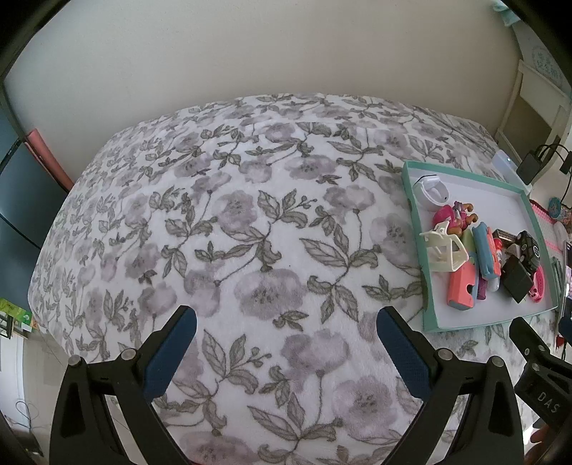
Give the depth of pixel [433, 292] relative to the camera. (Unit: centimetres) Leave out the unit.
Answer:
20.4
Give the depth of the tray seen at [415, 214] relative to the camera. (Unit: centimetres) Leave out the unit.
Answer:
23.3
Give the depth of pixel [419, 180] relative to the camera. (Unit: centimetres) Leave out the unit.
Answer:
24.3
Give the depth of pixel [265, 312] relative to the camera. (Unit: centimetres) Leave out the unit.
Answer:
22.5
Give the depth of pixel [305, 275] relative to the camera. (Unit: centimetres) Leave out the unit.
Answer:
23.8
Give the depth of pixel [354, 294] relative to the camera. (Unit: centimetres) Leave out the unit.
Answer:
22.1
